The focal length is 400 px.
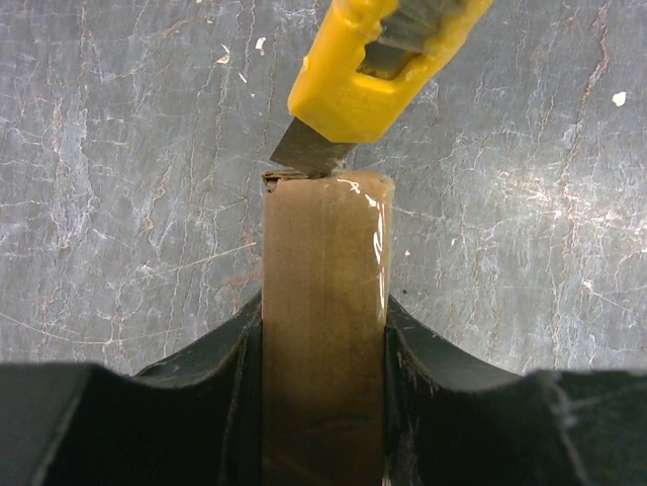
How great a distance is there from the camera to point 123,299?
0.27 meters

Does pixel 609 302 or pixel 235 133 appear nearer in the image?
pixel 609 302

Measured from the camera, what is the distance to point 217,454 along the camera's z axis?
2.49 inches

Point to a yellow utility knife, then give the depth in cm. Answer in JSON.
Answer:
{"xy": [354, 71], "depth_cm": 6.6}

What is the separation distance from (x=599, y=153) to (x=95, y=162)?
1.010 ft

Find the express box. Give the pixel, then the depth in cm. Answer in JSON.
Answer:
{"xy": [324, 232], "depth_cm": 10.1}

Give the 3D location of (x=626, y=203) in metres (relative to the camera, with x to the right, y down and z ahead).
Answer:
(0.155, -0.021, 0.206)

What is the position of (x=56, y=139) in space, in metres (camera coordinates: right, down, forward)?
(-0.190, -0.073, 0.272)

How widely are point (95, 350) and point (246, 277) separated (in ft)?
0.40

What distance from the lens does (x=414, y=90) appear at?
0.07 meters

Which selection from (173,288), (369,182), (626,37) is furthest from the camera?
(173,288)

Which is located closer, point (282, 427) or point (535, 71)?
point (282, 427)

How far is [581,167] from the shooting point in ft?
0.69

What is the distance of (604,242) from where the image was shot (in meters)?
0.21

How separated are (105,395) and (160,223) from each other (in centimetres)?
24.3

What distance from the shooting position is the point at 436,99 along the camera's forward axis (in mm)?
223

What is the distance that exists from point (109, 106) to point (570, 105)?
0.28 meters

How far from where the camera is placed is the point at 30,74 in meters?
0.28

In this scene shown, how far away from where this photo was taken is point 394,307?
0.388 ft
